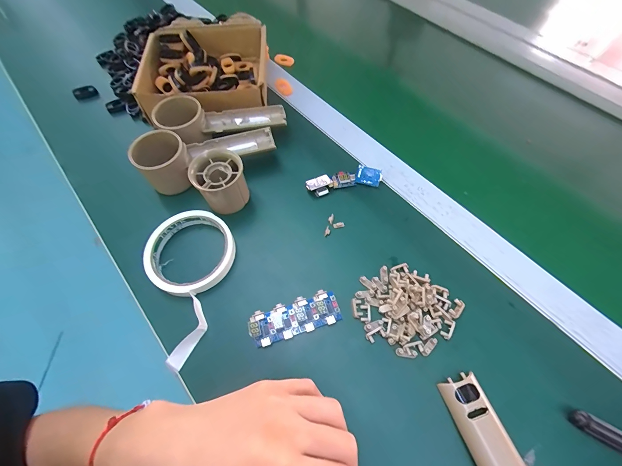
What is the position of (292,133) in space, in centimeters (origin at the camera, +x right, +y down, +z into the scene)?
(-2.4, -12.9, 38.5)

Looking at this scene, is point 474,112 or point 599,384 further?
point 474,112

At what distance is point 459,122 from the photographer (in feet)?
4.86

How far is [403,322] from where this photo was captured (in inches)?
11.16

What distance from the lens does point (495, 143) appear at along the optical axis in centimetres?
149.9

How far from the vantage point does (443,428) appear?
0.25 metres

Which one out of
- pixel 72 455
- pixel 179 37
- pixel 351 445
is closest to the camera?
pixel 351 445

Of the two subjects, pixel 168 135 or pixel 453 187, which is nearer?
pixel 168 135

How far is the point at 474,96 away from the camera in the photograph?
4.516 feet

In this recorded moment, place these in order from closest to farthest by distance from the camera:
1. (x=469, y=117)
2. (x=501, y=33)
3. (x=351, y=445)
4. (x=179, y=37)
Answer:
1. (x=351, y=445)
2. (x=179, y=37)
3. (x=501, y=33)
4. (x=469, y=117)

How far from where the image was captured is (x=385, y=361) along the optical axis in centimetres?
27.5

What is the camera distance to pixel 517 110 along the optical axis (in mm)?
1361

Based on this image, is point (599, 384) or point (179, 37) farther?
point (179, 37)

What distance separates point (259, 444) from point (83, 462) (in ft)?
0.61

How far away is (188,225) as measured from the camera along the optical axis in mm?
343

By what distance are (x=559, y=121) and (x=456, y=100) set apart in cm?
43.6

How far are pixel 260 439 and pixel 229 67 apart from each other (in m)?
0.46

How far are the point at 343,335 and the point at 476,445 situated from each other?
0.428ft

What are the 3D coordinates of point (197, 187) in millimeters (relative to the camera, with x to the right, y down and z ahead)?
(-117, -47, 306)

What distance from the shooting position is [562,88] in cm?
120.5

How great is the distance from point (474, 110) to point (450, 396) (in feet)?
5.00

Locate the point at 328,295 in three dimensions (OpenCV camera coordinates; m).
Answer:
(0.017, 0.063, 0.298)

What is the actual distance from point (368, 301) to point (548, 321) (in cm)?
17.3
